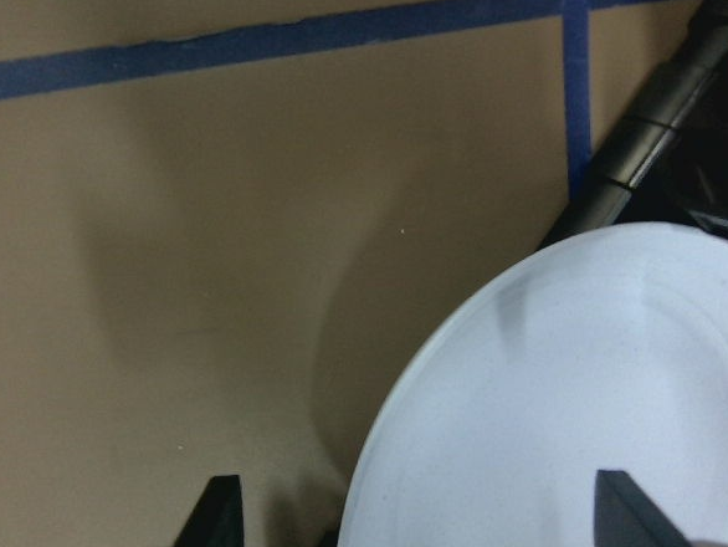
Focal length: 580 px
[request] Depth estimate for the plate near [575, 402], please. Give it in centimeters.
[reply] 20.7 cm.
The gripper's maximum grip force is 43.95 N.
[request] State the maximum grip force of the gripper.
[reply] 43.95 N
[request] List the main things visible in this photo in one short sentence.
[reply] A round white plate, a black object with a rod-like edge, and two dark gripper fingertips are in view.
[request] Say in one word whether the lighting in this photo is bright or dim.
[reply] Dim
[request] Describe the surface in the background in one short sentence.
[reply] It is a plain tan surface marked with dark blue stripes.
